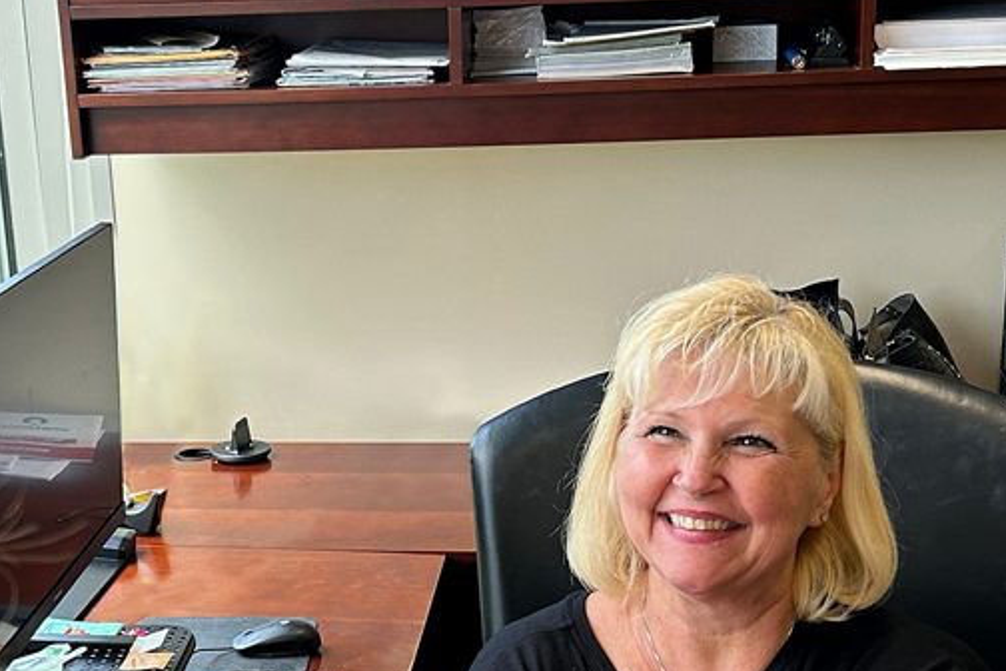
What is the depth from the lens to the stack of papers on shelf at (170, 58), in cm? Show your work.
Opposite edges: (81, 64), (284, 58)
Physical span across the view: about 32.3 cm
Span in pixels = sqrt((284 - 81)^2 + (64 - 58)^2) = 203 px
Focal length: about 1790 px
Distance = focal length * physical span / span in pixels = 1790 * 32.3 / 203 = 284.8 cm
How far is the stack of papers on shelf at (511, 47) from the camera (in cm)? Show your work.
Opposite edges: (468, 32), (546, 32)
Physical span across the view: about 12.3 cm
Span in pixels = 546 - 468 = 78 px
Distance = focal length * physical span / span in pixels = 1790 * 12.3 / 78 = 282.3 cm
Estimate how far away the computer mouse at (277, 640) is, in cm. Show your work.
Opposite edges: (232, 639), (320, 638)
Physical span across the view: about 11.0 cm
Span in pixels = sqrt((320 - 232)^2 + (639 - 638)^2) = 88 px
Distance = focal length * physical span / span in pixels = 1790 * 11.0 / 88 = 223.8 cm
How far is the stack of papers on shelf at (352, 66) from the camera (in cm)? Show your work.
Opposite edges: (283, 64), (449, 62)
Physical span across the view: about 26.3 cm
Span in pixels = sqrt((449 - 283)^2 + (64 - 62)^2) = 166 px
Distance = focal length * physical span / span in pixels = 1790 * 26.3 / 166 = 283.6 cm
